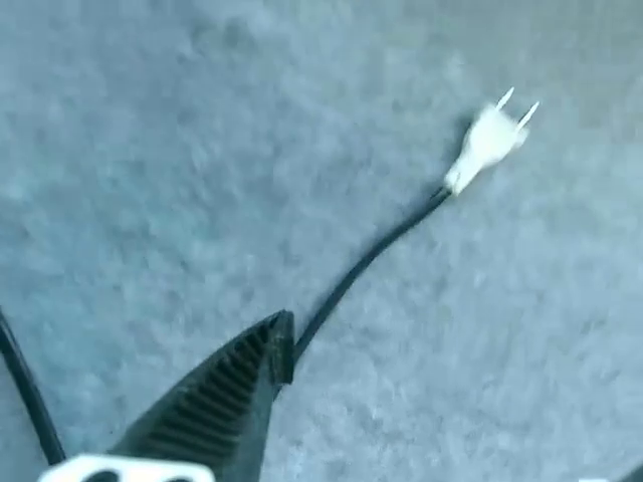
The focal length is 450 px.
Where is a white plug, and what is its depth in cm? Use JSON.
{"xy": [494, 135], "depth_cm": 19.0}
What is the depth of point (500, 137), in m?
0.189
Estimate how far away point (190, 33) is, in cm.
18.7
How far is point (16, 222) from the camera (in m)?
0.167
